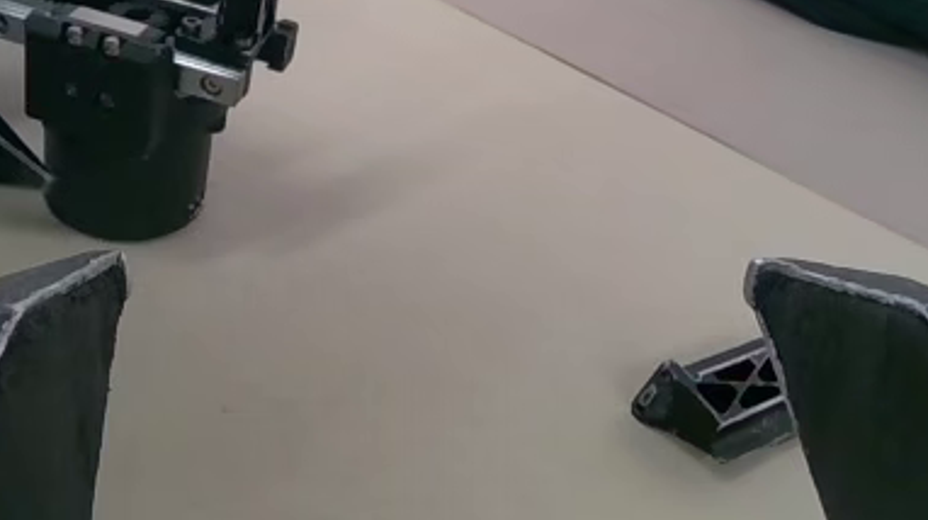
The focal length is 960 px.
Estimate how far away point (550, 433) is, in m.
0.242
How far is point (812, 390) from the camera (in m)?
0.093
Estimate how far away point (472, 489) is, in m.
0.222
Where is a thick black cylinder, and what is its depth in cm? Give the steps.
Location: (108, 193)
Edges: (48, 189), (207, 169)
Apparent size = sqrt((207 - 48)^2 + (189 - 169)^2) = 160 px
Actual size: about 4.5 cm
Depth = focal length * actual size / apparent size = 960 * 4.5 / 160 = 27.0 cm
